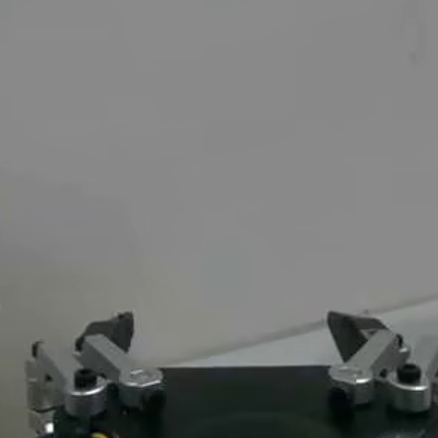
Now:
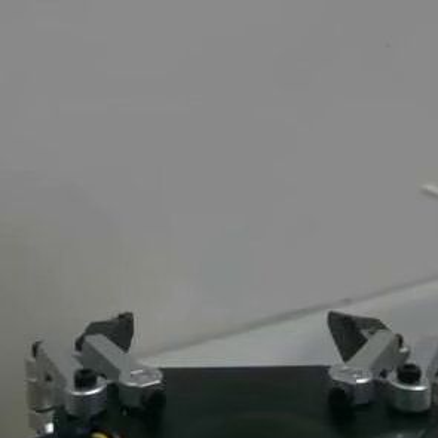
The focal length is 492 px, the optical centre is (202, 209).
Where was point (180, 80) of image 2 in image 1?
[203, 88]
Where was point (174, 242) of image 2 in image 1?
[193, 251]
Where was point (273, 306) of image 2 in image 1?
[291, 317]
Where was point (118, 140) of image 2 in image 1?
[138, 147]
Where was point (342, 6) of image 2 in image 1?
[367, 17]
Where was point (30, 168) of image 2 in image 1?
[50, 173]
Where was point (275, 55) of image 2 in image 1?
[299, 65]
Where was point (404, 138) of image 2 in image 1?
[427, 151]
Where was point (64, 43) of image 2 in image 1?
[88, 49]
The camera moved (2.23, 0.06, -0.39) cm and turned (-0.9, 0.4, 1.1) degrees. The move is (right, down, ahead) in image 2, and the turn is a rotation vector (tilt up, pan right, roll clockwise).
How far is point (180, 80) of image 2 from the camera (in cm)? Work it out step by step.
Match in image 1: (203, 88)
Lens distortion: small
Corrected for the turn = (203, 88) rotated by (0.9, -0.4, -1.1) degrees = (197, 80)
Shift in x = 197 - 180 = 17 px
Pixels from centre = 197 - 202 = -5 px
Depth = (focal length * move right - pixels from centre * move ahead) / shift = (492 * 2.23 - (-5) * (-0.39)) / 17 = (1097.16 - 1.95) / 17 = 1095.21 / 17 = 64.4 cm
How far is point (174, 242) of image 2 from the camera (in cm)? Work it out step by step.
Match in image 1: (193, 251)
Lens distortion: small
Corrected for the turn = (193, 251) rotated by (0.9, -0.4, -1.1) degrees = (190, 243)
Shift in x = 190 - 174 = 16 px
Pixels from centre = 190 - 202 = -12 px
Depth = (focal length * move right - pixels from centre * move ahead) / shift = (492 * 2.23 - (-12) * (-0.39)) / 16 = (1097.16 - 4.68) / 16 = 1092.48 / 16 = 68.3 cm
